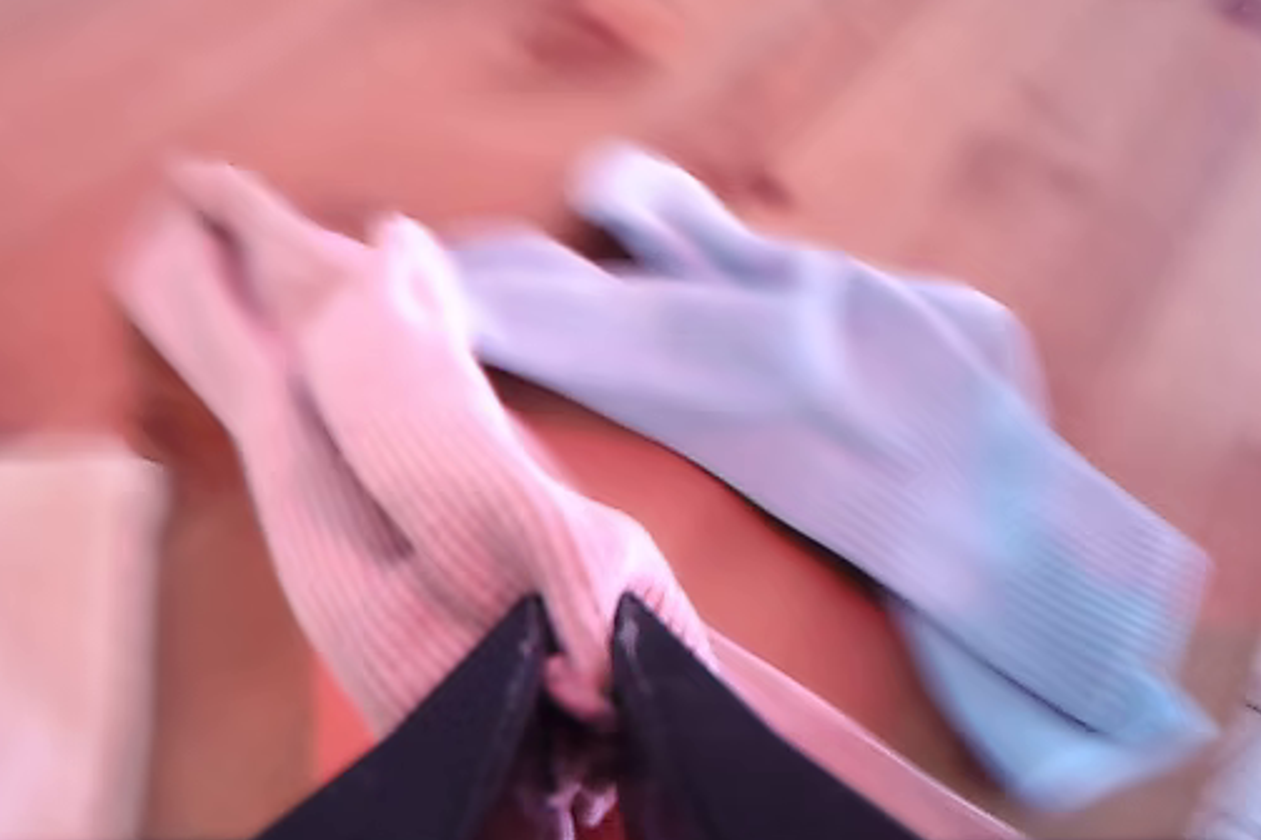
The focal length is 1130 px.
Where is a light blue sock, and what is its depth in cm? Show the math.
Pixel: (861, 397)
Edge pixels: (575, 197), (1190, 700)
Size in pixels = sqrt((1190 - 575)**2 + (700 - 197)**2) = 795 px
True size ~ 23.4 cm
Depth = focal length * true size / size in pixels = 1130 * 23.4 / 795 = 33.3 cm
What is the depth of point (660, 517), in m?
0.317
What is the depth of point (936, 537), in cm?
31.7
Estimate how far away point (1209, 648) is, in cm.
34.5
